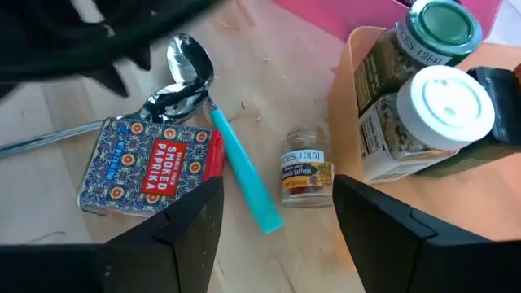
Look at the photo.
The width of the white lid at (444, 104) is 4.5 cm.
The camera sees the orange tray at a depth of 23.4 cm.
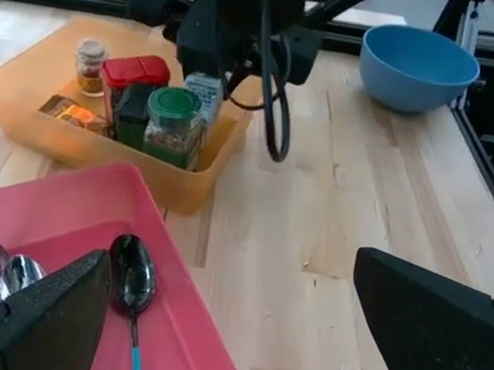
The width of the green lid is 4.3 cm.
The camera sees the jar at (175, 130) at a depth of 33.4 cm.
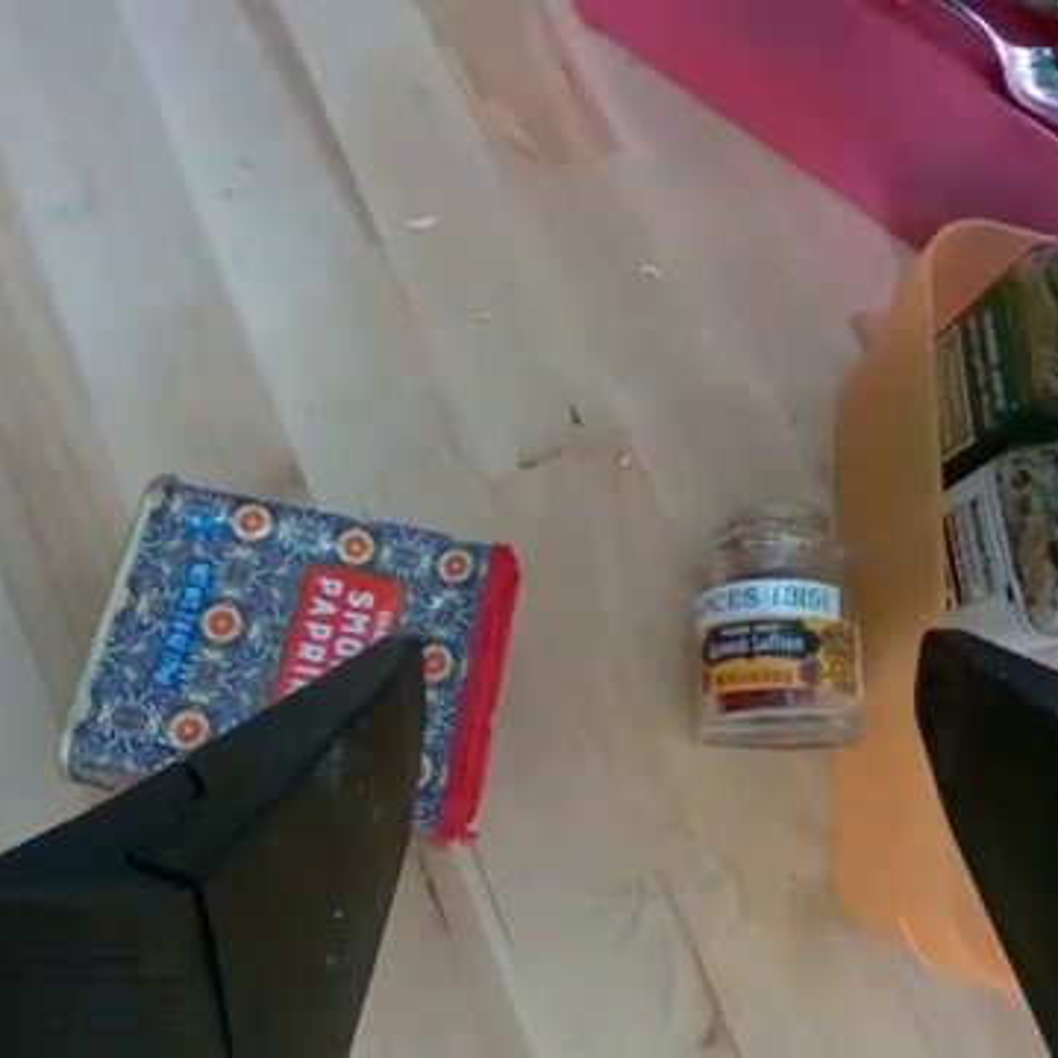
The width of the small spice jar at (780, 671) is 3.8 cm.
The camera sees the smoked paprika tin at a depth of 20.5 cm.
